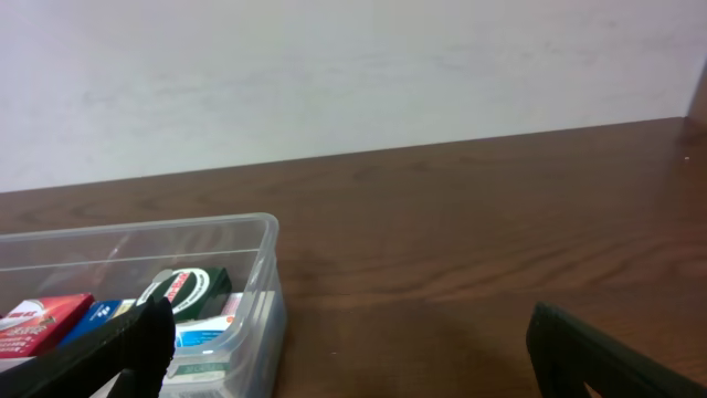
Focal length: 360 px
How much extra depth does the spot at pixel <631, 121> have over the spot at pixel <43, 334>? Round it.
12 inches.
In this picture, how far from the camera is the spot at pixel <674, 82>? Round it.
22 inches.
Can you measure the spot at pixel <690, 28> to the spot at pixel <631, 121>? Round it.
6 inches.
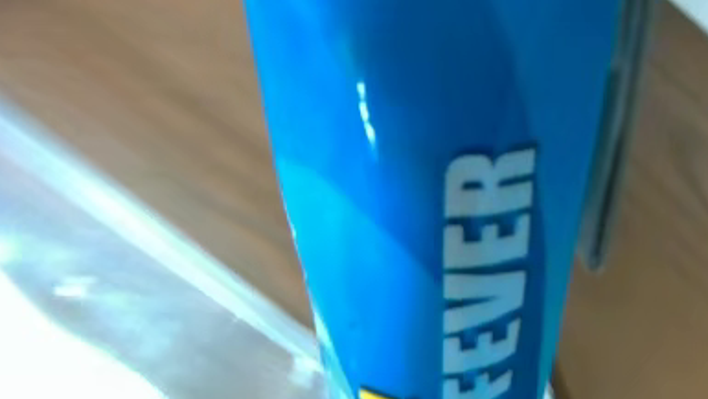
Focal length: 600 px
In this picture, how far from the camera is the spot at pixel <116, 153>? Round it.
15 inches.
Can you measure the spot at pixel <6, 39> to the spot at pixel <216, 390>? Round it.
9 inches.
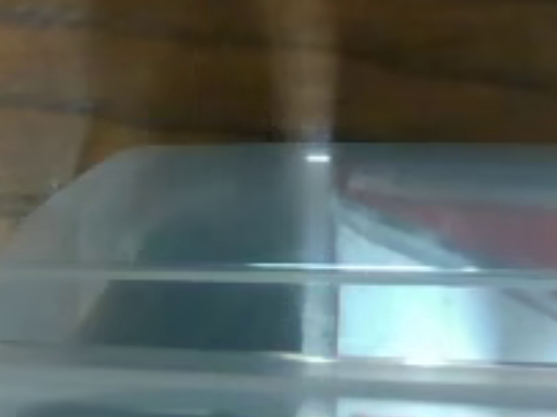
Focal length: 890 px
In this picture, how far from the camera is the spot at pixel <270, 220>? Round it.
6 inches.
